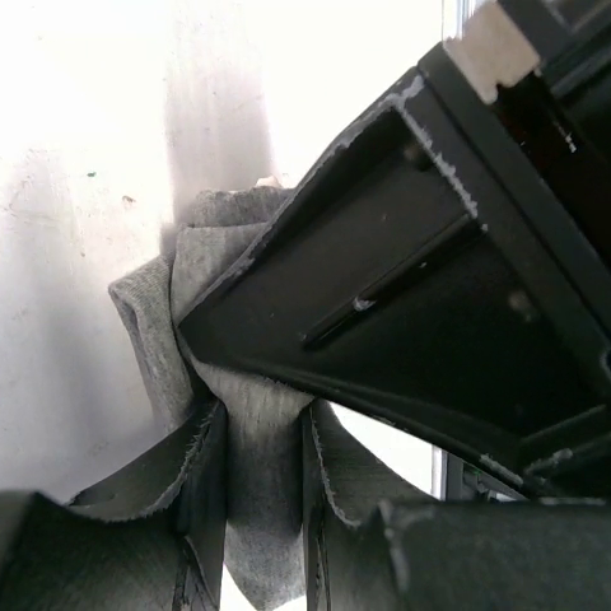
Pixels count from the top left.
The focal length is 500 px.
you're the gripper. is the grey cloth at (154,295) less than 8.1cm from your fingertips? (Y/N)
Y
